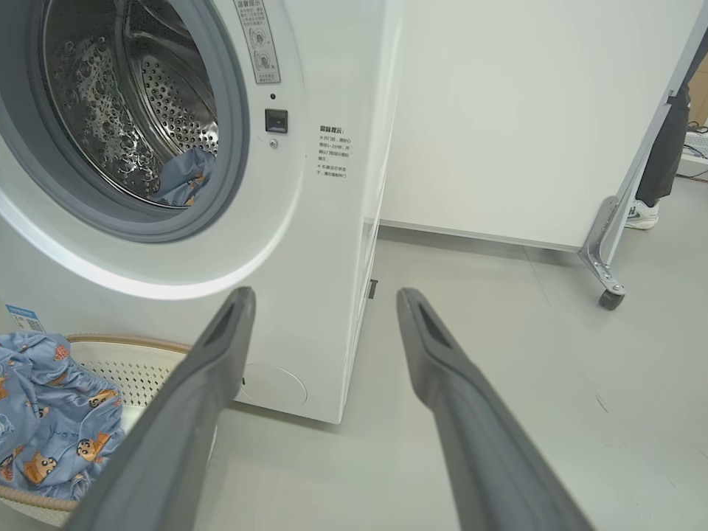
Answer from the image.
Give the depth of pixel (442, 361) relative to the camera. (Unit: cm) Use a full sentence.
From the lens, pixel (442, 361) is about 9.0 cm away.
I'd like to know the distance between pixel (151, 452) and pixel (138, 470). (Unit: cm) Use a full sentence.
The distance separating pixel (151, 452) and pixel (138, 470) is roughly 0.4 cm.
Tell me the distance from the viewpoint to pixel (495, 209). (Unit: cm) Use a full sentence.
The z-distance from the camera to pixel (495, 209) is 104.7 cm.
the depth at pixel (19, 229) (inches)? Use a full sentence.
Seen from the camera, pixel (19, 229) lies at a depth of 17.1 in.
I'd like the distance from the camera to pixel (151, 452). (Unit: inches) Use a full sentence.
The depth of pixel (151, 452) is 2.2 in.
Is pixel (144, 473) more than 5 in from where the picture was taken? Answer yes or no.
no
